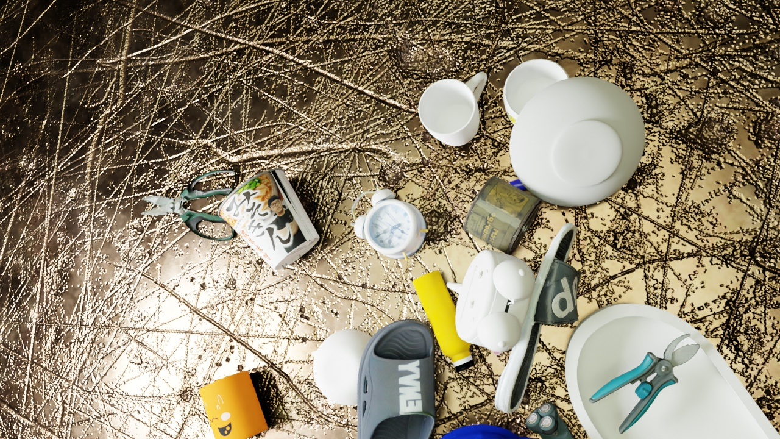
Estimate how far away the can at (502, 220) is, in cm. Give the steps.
Endpoints: (512, 182), (481, 239)
Real size ≈ 9.1 cm
Size in the image = sqrt((512 - 481)^2 + (239 - 182)^2) = 65 px
Focal length ≈ 560 px
Depth = focal length * real size / size in the image = 560 * 9.1 / 65 = 78.4 cm
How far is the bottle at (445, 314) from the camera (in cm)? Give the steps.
Endpoints: (424, 274), (465, 369)
Real size ≈ 14.9 cm
Size in the image = sqrt((465 - 424)^2 + (369 - 274)^2) = 103 px
Depth = focal length * real size / size in the image = 560 * 14.9 / 103 = 81.0 cm
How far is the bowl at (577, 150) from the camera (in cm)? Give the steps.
Endpoints: (510, 139), (645, 139)
Real size ≈ 17.7 cm
Size in the image = 645 - 510 = 135 px
Depth = focal length * real size / size in the image = 560 * 17.7 / 135 = 73.4 cm
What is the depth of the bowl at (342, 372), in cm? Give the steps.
Endpoints: (342, 330), (342, 405)
Real size ≈ 11.3 cm
Size in the image = 405 - 330 = 75 px
Depth = focal length * real size / size in the image = 560 * 11.3 / 75 = 84.4 cm
